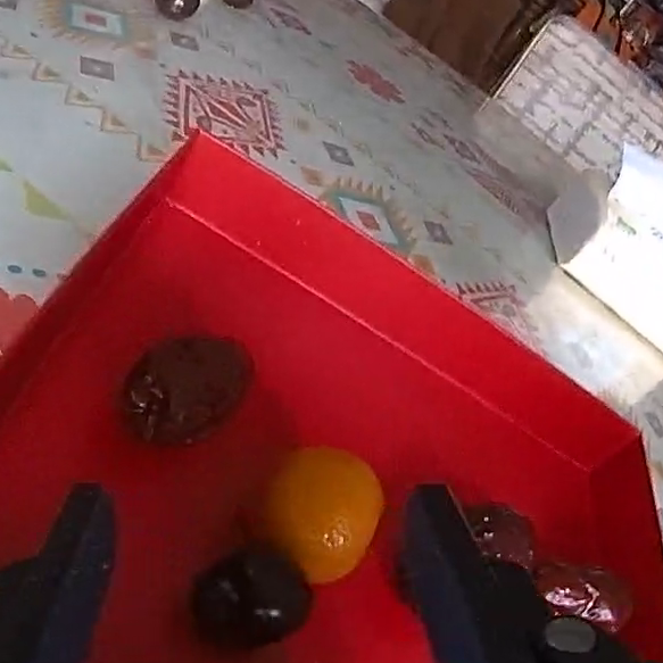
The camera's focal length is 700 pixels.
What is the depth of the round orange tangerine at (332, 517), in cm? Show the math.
Real span ≈ 3.1 cm
Endpoints: (279, 468), (366, 549)
Span in pixels = √((366 − 279)² + (549 − 468)²) = 119 px
Depth = focal length × real span ÷ span in pixels = 700 × 3.1 ÷ 119 = 18.2 cm
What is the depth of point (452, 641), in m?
0.085
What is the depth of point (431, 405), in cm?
26.5
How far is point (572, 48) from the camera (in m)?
0.839
